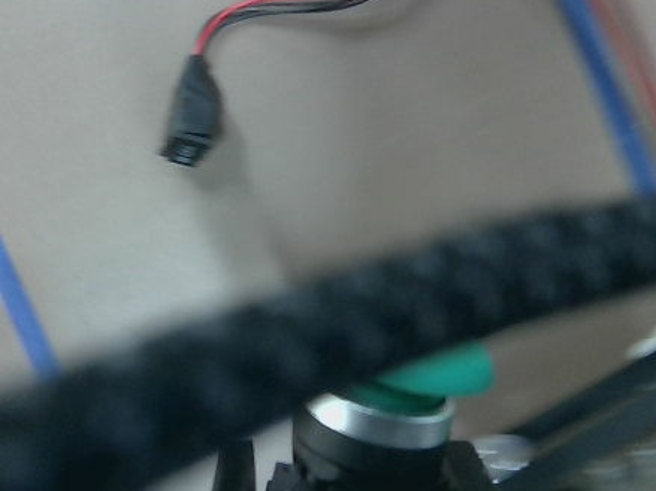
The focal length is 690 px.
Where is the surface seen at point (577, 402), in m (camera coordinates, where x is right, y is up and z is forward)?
(0.081, -0.051, 0.231)

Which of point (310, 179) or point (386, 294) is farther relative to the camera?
point (310, 179)

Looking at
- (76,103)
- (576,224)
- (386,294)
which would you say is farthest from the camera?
(76,103)

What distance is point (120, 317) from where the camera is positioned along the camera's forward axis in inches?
10.50

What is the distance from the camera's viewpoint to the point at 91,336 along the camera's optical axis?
0.876 ft

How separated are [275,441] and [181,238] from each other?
0.136 m

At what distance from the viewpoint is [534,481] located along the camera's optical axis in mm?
206

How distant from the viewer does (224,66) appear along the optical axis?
26.1cm

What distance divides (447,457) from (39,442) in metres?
0.076

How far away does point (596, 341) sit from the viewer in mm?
273

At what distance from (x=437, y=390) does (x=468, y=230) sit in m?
0.152

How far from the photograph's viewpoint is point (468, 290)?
13.9 cm

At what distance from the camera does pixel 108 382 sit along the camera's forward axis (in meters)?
0.118

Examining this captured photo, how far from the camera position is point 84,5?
0.257m

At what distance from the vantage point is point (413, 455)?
0.401 feet

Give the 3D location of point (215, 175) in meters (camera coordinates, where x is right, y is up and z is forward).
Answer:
(-0.043, 0.027, 0.264)

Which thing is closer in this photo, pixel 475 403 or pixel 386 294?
pixel 386 294

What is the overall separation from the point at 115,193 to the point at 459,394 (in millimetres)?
178

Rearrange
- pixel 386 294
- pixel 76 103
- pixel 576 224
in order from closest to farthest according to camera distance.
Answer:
1. pixel 386 294
2. pixel 576 224
3. pixel 76 103

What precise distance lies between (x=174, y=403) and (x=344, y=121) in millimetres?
168

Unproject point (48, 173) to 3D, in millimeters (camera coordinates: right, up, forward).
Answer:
(-107, 28, 261)

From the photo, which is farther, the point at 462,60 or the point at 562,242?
the point at 462,60

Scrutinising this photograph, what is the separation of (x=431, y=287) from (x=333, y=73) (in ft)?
0.477
